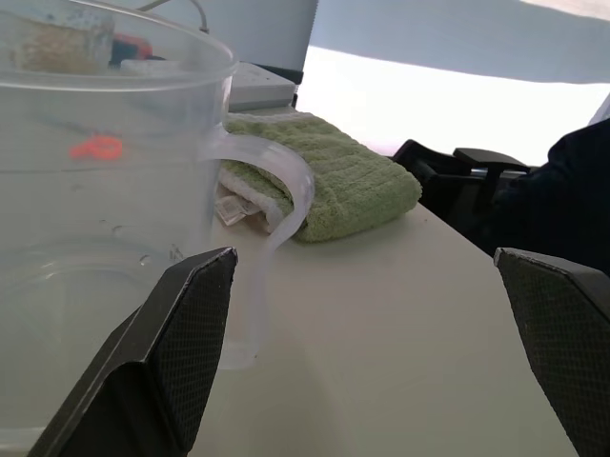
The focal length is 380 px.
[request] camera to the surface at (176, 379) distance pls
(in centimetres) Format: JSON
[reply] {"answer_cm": 6.4}
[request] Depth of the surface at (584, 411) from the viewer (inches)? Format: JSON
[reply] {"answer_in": 2.7}
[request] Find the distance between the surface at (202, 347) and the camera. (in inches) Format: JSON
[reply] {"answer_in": 2.9}
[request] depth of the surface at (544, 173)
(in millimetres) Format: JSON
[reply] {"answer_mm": 782}
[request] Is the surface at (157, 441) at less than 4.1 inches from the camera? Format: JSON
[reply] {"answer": true}
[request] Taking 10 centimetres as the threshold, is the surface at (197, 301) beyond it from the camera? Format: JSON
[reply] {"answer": false}
